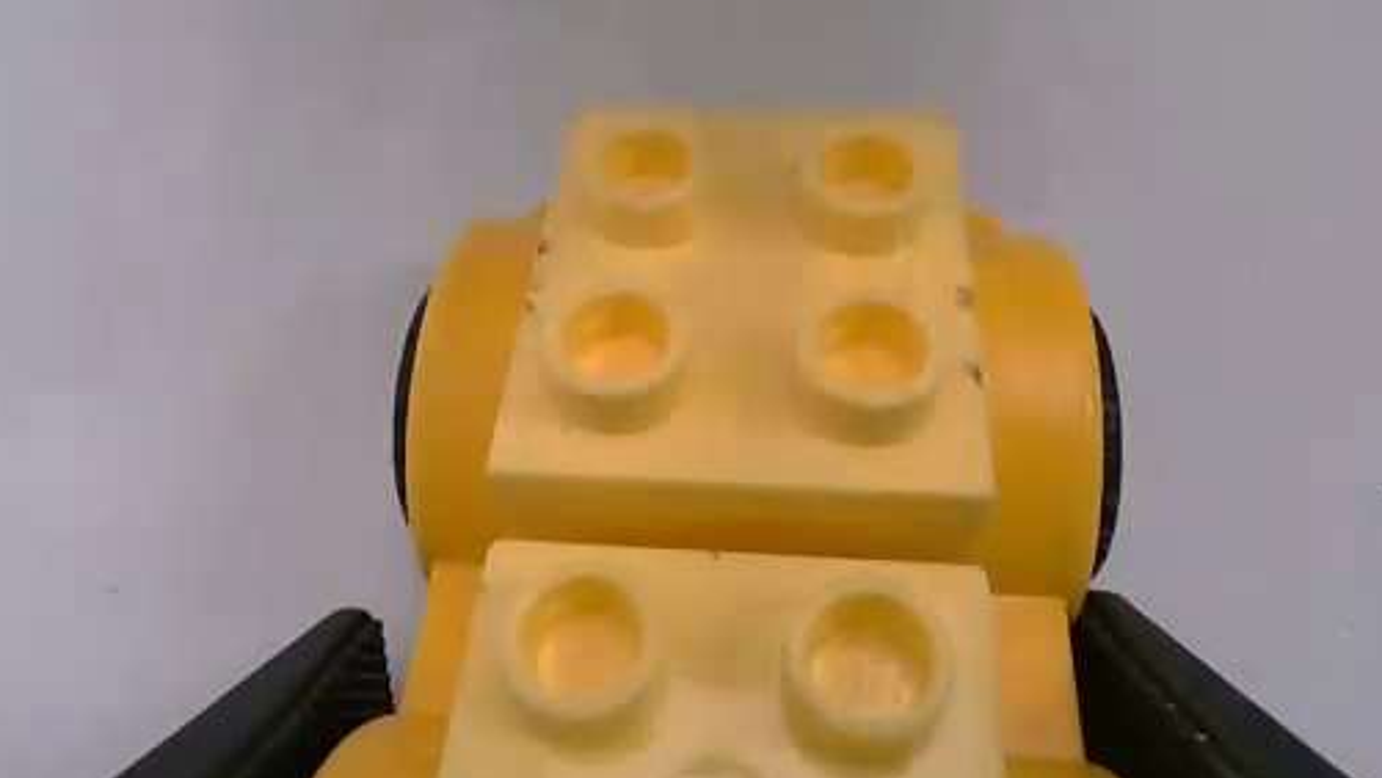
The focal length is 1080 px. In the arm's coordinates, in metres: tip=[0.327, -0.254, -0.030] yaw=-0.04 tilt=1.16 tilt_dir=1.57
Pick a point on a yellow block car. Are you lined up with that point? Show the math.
Yellow block car: at (746, 520)
Going straight down, the gripper lands at: (721, 663)
Error right in the image ≈ 0.004 m
Error up in the image ≈ -0.002 m
Image right, in the arm's axes = (cos(yaw), sin(yaw)) = (cos(-0.04), sin(-0.04)) = (0.999, -0.040)
Image up, in the arm's axes = (-sin(yaw), cos(yaw)) = (0.040, 0.999)
Move = error right · image right + error up · image up = 0.004 · (0.999, -0.040) + (-0.002) · (0.040, 0.999) = (0.004, -0.002) m
Target = tip + move = (0.327, -0.254) + (0.004, -0.002) = (0.331, -0.256) m
Length of the move = √(0.004² + (-0.002)²) = 0.004 m
Lined up (within 0.02 m)? 0.004 < 0.02, so yes
